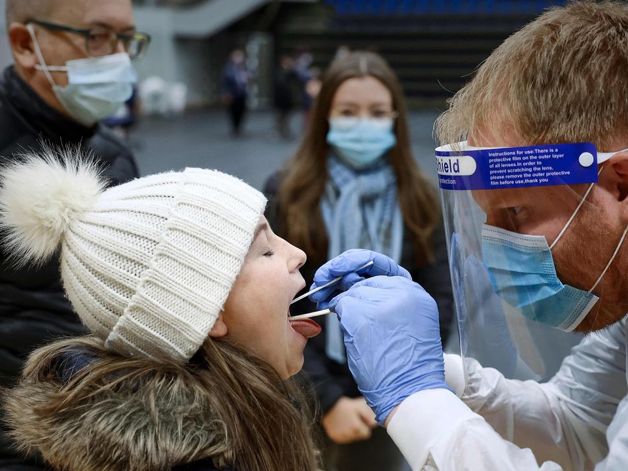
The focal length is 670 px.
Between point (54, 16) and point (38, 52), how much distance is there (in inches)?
5.1

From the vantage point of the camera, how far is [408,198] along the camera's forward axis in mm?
2855

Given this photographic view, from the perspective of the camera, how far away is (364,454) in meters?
2.82

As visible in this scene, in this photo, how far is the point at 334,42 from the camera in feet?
65.9

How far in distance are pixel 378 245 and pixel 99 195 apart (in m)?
1.47

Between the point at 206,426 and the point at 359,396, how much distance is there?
1.41 metres

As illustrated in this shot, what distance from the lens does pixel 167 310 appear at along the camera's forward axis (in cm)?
142

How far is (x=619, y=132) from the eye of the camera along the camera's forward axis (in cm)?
133

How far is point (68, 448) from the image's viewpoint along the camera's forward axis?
4.39 feet

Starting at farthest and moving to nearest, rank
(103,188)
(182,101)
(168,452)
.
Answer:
1. (182,101)
2. (103,188)
3. (168,452)

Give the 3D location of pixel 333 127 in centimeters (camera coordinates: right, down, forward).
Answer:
(9, -48, 297)

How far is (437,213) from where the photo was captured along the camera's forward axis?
9.46 feet

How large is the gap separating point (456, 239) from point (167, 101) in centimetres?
1698

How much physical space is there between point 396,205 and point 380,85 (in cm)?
55

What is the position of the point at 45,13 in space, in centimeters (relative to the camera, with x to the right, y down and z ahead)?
(-87, -72, 217)

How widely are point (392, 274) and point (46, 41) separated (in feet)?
4.52

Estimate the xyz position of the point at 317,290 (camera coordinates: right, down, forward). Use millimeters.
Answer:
(9, 141, 1728)

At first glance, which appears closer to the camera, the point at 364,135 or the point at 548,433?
the point at 548,433

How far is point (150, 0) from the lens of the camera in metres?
20.3

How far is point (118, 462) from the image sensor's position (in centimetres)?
131

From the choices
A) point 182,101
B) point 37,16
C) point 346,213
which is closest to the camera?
point 37,16

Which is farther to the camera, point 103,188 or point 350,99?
point 350,99
